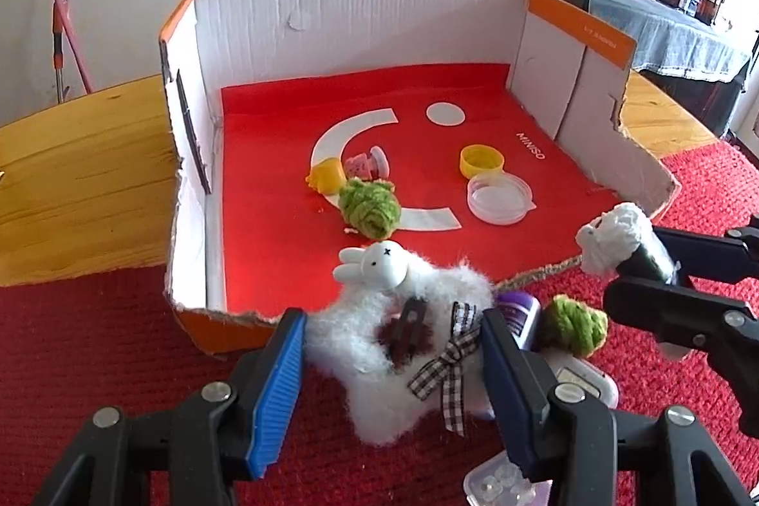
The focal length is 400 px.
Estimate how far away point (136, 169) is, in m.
0.26
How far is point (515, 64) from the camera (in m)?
0.34
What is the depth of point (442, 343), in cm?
10.9
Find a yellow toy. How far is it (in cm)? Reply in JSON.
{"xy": [325, 176], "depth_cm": 23.2}
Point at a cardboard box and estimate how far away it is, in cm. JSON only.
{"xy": [279, 30], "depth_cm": 26.3}
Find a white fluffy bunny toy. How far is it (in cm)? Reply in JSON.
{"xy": [378, 277], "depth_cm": 11.6}
